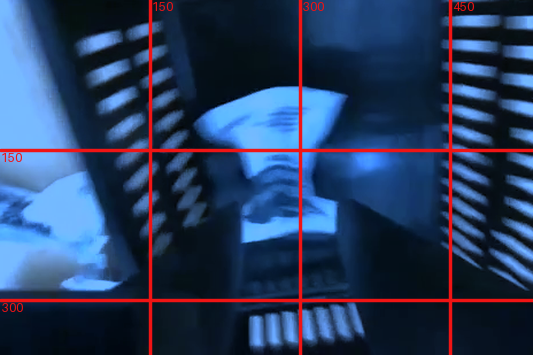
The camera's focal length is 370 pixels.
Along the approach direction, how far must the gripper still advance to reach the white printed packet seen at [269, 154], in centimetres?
2.5 cm
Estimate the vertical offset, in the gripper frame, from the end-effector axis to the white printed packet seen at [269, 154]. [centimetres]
up 0.9 cm
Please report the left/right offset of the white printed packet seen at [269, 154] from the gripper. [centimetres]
left 0.5 cm
